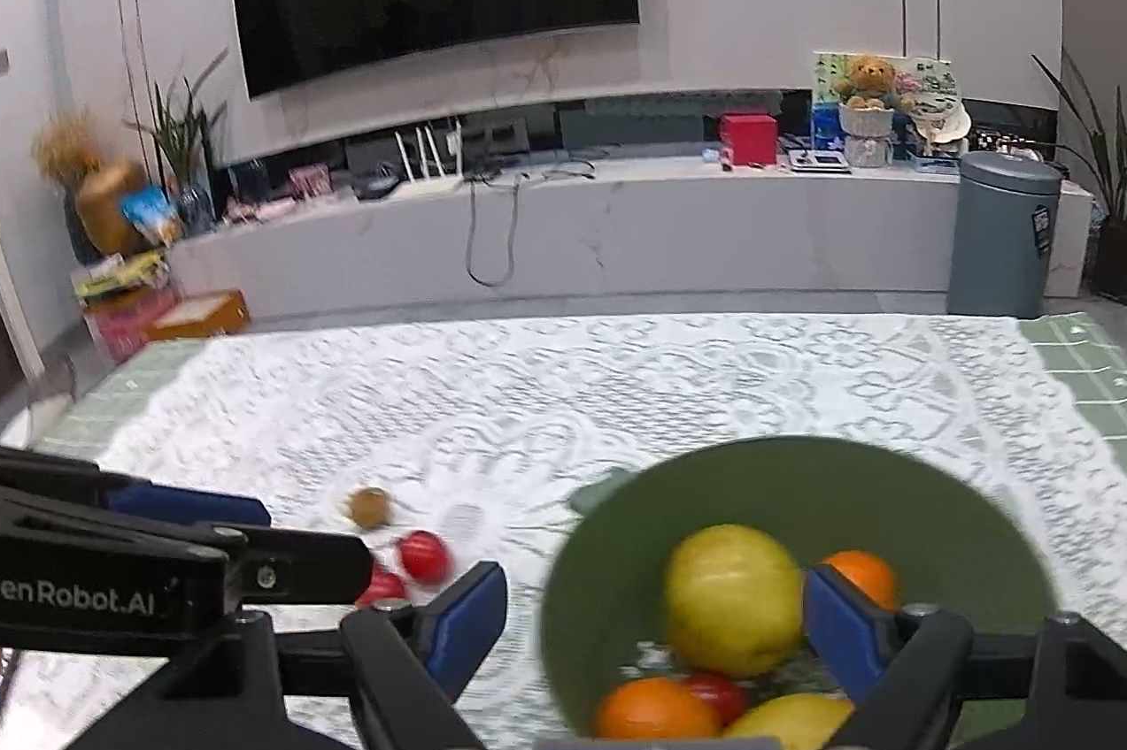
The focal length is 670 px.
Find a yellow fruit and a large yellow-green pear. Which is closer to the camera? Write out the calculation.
Yellow fruit: at (791, 715), depth ≈ 21.0 cm
Large yellow-green pear: at (734, 595), depth ≈ 26.4 cm
Compare the depths: 21.0 < 26.4
Answer: yellow fruit
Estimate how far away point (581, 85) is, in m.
1.66
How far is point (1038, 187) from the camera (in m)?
1.21
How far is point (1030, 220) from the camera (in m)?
1.25
